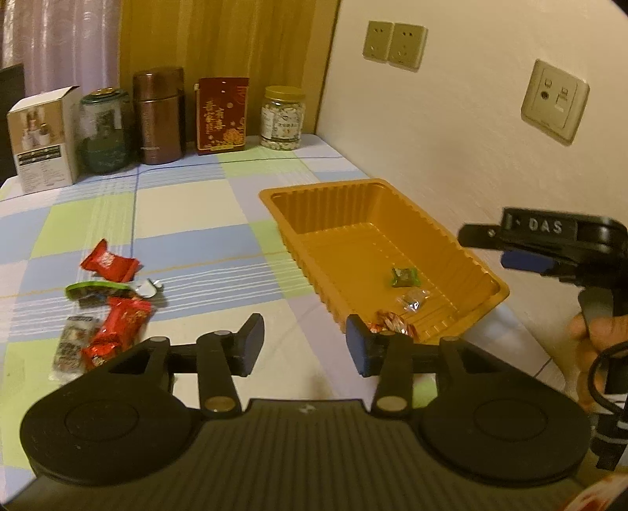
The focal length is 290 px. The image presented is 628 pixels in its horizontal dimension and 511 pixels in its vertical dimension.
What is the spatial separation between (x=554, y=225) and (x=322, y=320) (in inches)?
9.45

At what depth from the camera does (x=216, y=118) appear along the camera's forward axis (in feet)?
1.78

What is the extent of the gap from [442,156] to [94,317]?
1.737 ft

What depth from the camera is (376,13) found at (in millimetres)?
458

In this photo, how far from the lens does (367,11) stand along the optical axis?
0.48 metres

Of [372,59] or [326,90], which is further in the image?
[326,90]

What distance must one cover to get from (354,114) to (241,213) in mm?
370

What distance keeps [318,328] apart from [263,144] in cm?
48.9

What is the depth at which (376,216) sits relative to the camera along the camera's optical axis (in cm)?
45.6

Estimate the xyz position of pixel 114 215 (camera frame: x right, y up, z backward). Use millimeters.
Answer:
(-304, 52, -394)

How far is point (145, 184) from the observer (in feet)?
1.55

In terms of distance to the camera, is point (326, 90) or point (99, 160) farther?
point (326, 90)

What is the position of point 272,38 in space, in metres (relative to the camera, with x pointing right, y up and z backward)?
(-0.076, 0.486, -0.552)

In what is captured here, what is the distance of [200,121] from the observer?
1.737ft

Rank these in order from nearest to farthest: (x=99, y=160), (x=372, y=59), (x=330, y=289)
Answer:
(x=330, y=289) → (x=99, y=160) → (x=372, y=59)

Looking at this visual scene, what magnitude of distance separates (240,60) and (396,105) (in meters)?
0.36

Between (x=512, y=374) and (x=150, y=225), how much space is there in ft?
1.45

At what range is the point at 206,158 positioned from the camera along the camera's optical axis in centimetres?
57.3

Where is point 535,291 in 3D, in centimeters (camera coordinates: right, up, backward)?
(31.9, -6.0, -31.3)

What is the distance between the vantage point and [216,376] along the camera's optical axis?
2.87 inches

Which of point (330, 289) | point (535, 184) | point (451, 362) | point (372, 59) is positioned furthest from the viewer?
point (372, 59)

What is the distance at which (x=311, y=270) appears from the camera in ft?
0.89

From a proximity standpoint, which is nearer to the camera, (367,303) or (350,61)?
(367,303)
